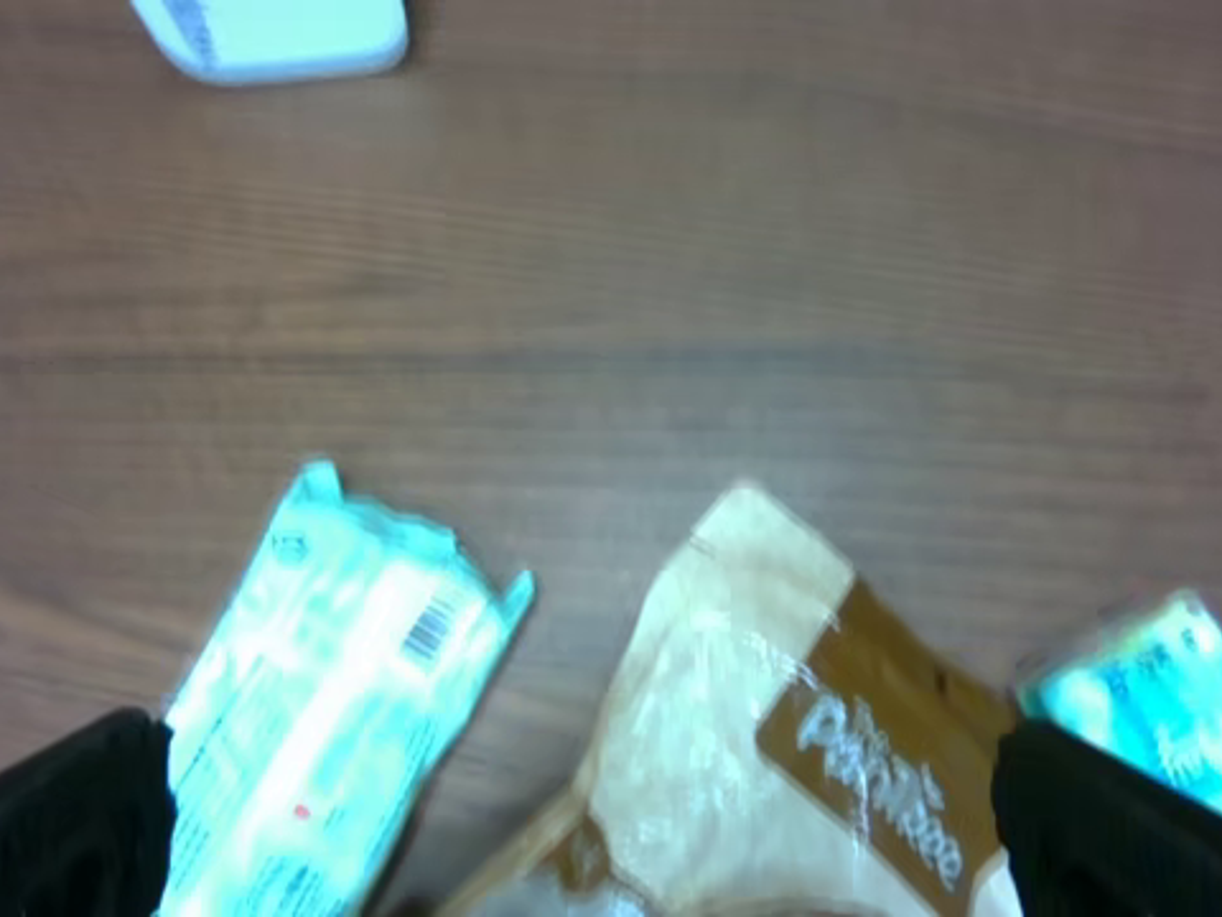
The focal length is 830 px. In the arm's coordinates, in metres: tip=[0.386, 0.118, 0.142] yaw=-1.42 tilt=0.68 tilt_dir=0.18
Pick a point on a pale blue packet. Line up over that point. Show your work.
Pale blue packet: pixel (334, 686)
Going straight down, the gripper lands at: (613, 709)
Gap right in the image ≈ -0.076 m
Gap up in the image ≈ 0.005 m
Image right, in the arm's axes = (cos(yaw), sin(yaw)) = (cos(-1.42), sin(-1.42)) = (0.150, -0.989)
Image up, in the arm's axes = (-sin(yaw), cos(yaw)) = (0.989, 0.150)
Move = gap right × image right + gap up × image up = -0.076 × (0.150, -0.989) + 0.005 × (0.989, 0.150) = (-0.006, 0.076) m
Goal = tip + move = (0.386, 0.118) + (-0.006, 0.076) = (0.380, 0.194) m
Distance to move = √((-0.006)² + 0.076²) = 0.076 m
Lined up before the move (within 0.02 m)? 0.076 ≥ 0.02, so no
